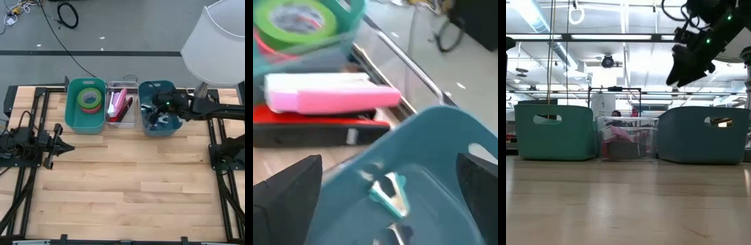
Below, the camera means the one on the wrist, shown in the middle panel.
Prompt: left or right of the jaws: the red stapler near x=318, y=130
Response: The red stapler near x=318, y=130? left.

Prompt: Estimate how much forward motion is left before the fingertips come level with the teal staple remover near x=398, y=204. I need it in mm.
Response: Around 133 mm to go.

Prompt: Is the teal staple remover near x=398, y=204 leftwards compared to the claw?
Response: no

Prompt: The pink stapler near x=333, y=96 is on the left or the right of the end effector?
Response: Left, I think.

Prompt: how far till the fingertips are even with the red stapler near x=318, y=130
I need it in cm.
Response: 16.7 cm along the approach axis.

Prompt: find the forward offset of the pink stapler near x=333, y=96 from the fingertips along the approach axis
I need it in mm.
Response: Roughly 170 mm.

